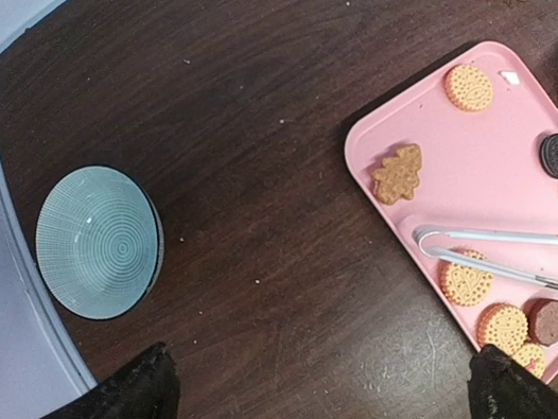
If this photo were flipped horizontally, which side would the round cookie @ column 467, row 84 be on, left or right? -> left
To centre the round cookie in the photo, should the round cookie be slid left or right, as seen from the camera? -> left
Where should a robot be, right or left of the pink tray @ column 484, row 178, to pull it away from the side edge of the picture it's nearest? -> left
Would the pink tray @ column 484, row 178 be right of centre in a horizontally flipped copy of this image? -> no
